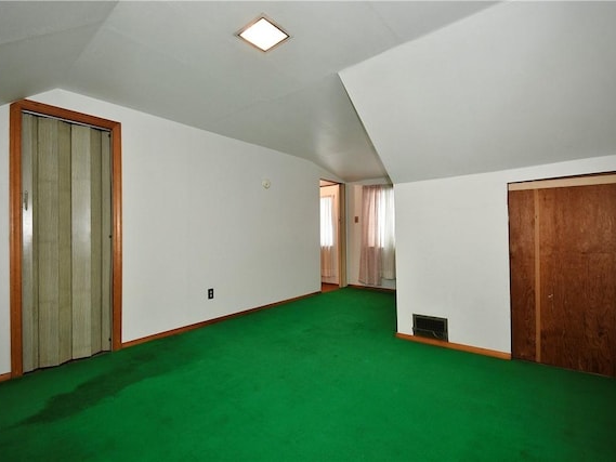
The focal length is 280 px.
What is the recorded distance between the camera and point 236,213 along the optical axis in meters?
3.72

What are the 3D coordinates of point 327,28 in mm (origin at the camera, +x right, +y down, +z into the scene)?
(118, -1210, 1674)

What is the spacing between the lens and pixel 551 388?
185cm

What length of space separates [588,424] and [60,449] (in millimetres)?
2763

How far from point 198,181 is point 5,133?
154 centimetres

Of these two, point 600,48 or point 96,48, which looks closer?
point 600,48

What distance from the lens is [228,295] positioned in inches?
142

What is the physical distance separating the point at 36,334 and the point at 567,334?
418 cm

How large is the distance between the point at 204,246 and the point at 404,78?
8.84 ft

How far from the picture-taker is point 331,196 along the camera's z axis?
239 inches

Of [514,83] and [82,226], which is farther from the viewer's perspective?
[82,226]

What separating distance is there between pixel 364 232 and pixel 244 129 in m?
2.94

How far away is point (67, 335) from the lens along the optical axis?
7.96 feet

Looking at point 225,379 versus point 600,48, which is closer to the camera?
point 600,48

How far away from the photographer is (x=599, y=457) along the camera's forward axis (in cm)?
128

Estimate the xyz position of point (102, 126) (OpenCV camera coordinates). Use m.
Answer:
(-1.90, -0.97, 2.63)

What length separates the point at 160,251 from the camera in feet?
9.80

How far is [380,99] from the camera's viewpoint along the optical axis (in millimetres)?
2121

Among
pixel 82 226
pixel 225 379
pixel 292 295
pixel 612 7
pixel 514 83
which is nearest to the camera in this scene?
pixel 612 7

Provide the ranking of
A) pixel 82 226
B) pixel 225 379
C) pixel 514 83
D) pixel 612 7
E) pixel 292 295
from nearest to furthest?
pixel 612 7, pixel 514 83, pixel 225 379, pixel 82 226, pixel 292 295

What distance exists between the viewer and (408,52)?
179 cm

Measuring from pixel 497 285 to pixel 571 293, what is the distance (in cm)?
48

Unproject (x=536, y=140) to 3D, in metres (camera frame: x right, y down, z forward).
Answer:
(1.68, -0.67, 2.03)
